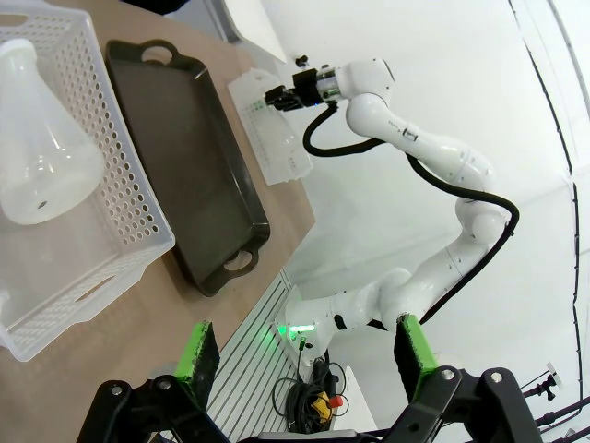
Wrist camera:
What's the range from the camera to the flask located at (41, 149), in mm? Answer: 204
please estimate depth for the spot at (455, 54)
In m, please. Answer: 1.317
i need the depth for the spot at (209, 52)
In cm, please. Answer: 70.7
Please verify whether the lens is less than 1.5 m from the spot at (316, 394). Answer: yes
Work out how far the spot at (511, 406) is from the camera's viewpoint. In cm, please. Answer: 7.1
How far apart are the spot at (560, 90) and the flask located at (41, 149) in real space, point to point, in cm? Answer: 194.6
